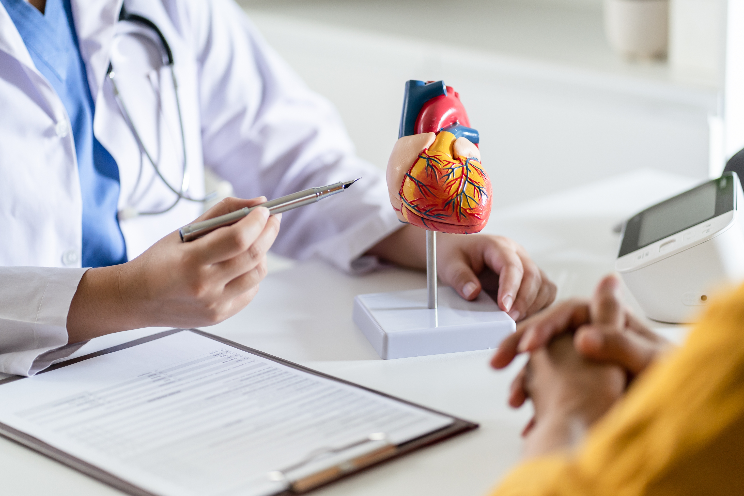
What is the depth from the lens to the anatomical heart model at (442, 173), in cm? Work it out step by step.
Opposite edges: (442, 82), (444, 232)
Actual size parallel to the image plane ≈ 11.4 cm
Size in pixels = √((444 − 442)² + (232 − 82)²) = 150 px
Focal length ≈ 1940 px
Depth = focal length × actual size ÷ size in pixels = 1940 × 11.4 ÷ 150 = 147.4 cm
